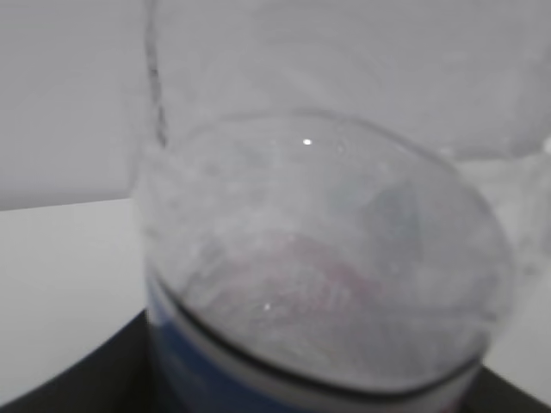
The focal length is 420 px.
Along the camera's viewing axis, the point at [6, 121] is 12.4 inches out.
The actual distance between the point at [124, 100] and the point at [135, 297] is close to 6.2 inches.
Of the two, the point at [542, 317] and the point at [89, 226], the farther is the point at [89, 226].
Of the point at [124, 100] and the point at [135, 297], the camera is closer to the point at [135, 297].
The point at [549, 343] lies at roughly 8.9 inches from the camera.
